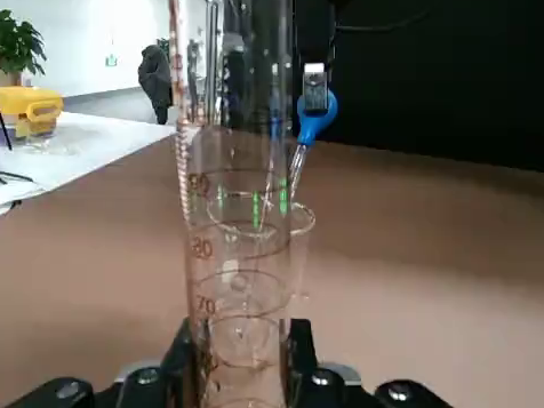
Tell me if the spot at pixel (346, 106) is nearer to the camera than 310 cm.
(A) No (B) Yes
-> B
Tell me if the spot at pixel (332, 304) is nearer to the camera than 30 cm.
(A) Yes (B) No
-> B
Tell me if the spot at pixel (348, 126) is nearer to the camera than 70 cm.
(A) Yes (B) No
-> B
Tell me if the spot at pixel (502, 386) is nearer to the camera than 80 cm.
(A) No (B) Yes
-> B
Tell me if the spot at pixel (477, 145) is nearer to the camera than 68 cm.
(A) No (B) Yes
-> A
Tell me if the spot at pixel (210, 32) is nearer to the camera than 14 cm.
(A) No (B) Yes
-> B
